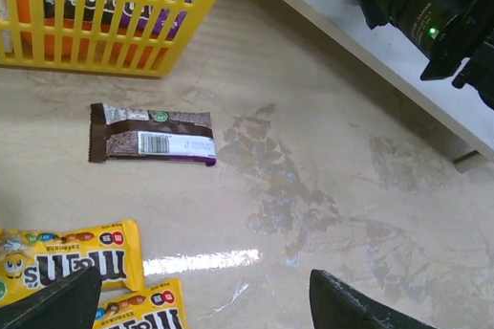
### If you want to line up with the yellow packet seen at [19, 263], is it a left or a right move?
left

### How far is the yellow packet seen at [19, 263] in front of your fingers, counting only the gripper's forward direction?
3.3 inches

